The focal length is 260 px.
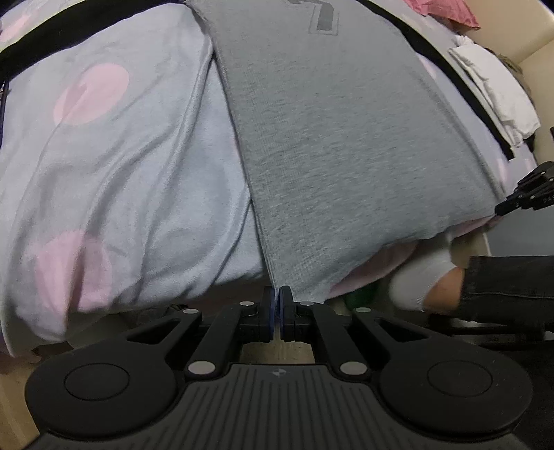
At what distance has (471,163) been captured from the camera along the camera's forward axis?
0.283m

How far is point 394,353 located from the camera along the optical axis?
6.2cm

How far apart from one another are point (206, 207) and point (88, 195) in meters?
0.076

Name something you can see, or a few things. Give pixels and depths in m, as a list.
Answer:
- bed (121, 166): 0.134 m
- grey shirt (339, 145): 0.196 m

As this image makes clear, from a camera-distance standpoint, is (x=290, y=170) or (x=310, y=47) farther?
(x=310, y=47)

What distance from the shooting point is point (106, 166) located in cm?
13.2

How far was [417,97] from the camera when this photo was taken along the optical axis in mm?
269

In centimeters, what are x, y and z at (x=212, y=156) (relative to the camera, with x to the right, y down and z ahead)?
(-4.2, -4.8, 15.8)

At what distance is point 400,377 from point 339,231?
0.442ft

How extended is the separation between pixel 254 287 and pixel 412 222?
0.507 ft

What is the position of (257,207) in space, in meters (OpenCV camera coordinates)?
(-0.013, -0.015, 0.160)

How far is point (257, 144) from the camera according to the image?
0.170m

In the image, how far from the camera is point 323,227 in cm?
17.7

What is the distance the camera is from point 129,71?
15.4cm

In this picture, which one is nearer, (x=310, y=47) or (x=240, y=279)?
(x=240, y=279)

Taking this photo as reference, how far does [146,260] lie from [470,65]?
31.57 inches

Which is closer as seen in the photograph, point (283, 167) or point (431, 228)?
point (283, 167)

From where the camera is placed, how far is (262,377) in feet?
0.189
